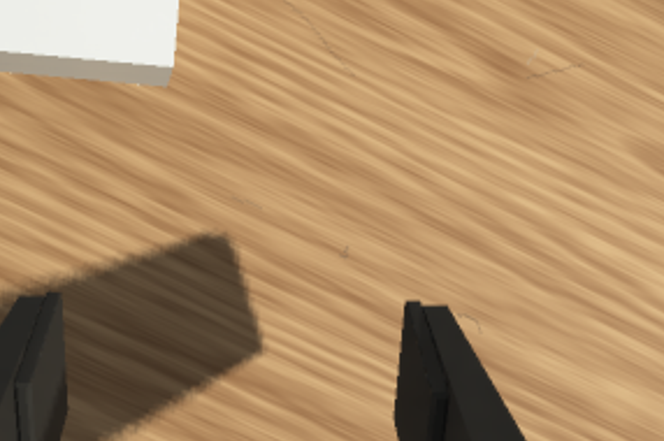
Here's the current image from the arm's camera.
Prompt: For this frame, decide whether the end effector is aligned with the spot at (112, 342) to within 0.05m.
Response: Yes

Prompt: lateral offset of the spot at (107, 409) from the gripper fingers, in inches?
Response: Left by 0.7in

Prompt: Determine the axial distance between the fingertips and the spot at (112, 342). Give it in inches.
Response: 0.9in

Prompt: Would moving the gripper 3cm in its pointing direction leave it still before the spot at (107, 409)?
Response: No

